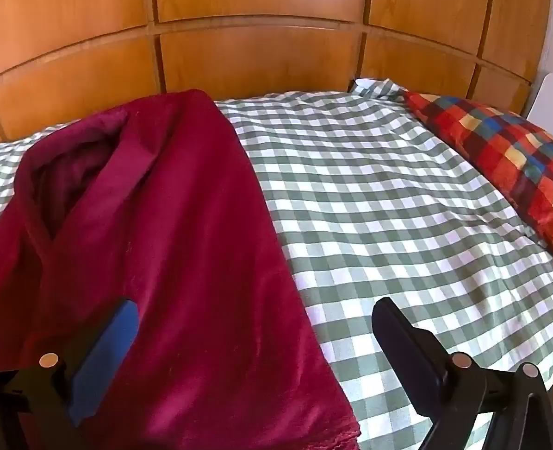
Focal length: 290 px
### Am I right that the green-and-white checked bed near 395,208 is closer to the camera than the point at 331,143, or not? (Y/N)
Y

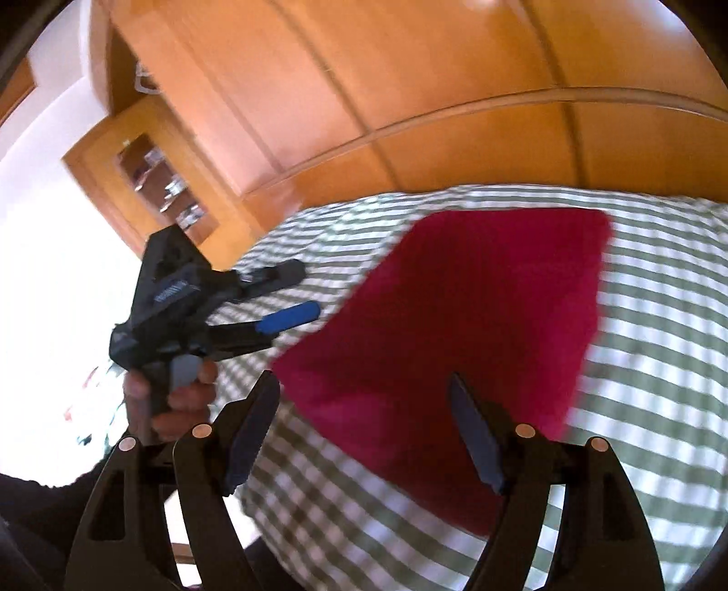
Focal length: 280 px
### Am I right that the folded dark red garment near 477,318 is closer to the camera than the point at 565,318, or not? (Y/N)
N

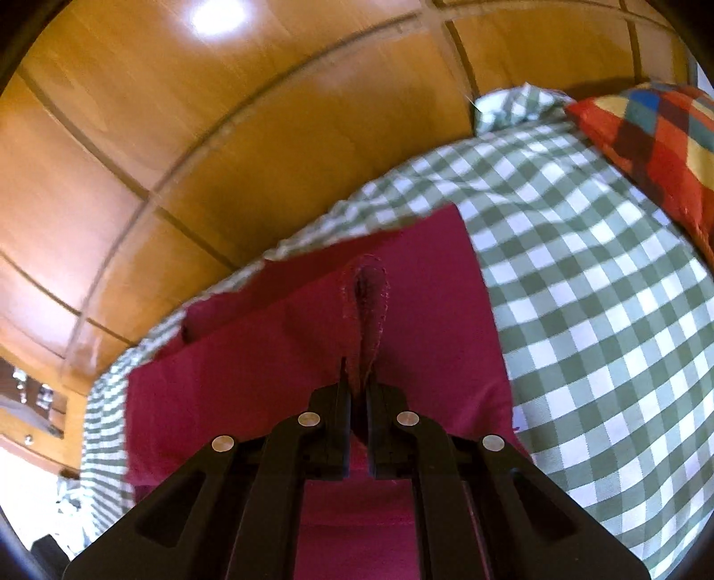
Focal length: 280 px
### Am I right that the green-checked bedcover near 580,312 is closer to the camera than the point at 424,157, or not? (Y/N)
Y

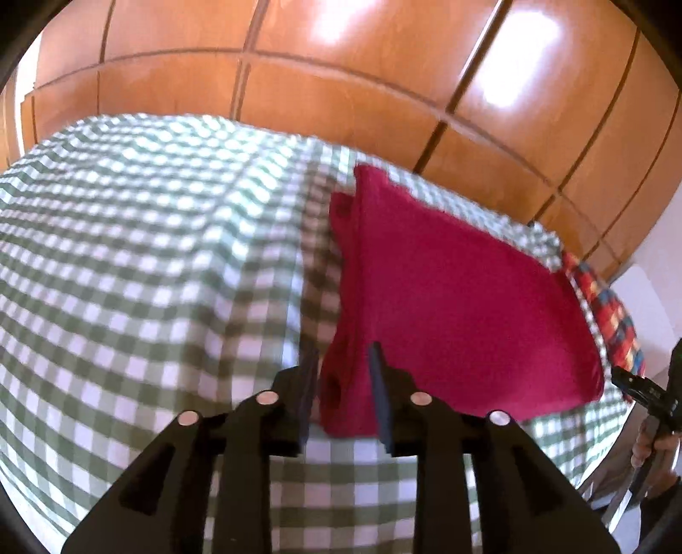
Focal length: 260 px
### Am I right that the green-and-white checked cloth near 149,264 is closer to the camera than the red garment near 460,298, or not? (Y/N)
Y

